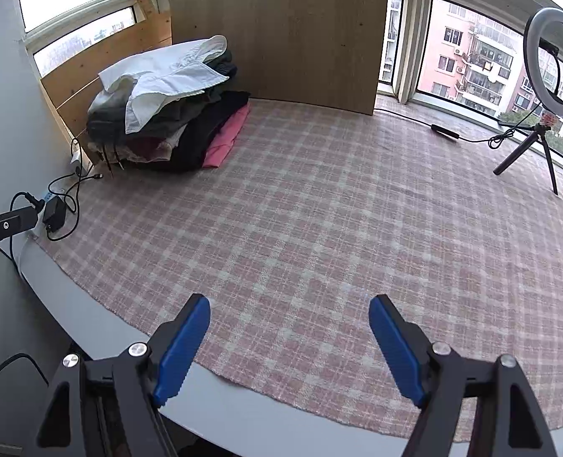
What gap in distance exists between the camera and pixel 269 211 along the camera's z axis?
0.370 m

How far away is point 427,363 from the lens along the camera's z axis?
0.064m

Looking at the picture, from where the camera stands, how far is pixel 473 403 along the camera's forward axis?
0.599 ft

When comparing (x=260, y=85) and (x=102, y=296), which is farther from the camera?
(x=260, y=85)

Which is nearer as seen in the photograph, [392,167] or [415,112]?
[392,167]

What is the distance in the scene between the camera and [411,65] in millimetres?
489

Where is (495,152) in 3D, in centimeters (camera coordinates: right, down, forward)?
(50.5, -18.0, 43.4)

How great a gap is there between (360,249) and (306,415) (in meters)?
0.210

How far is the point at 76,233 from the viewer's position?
0.384 meters

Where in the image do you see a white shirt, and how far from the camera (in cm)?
(162, 78), 32.0 cm

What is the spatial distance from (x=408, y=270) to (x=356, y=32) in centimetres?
46.6

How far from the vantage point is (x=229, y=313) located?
0.931ft

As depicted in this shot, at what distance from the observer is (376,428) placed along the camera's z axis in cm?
19.2

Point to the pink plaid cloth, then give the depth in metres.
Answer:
(330,208), 0.364 metres

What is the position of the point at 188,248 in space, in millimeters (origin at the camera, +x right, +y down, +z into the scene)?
(-130, 28, 344)

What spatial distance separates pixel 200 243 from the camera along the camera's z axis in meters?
0.347

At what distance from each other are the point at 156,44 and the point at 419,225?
0.812m

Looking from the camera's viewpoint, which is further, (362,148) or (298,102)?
(298,102)

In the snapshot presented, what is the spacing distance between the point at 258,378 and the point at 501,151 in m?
0.687

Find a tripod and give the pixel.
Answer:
(558,62)
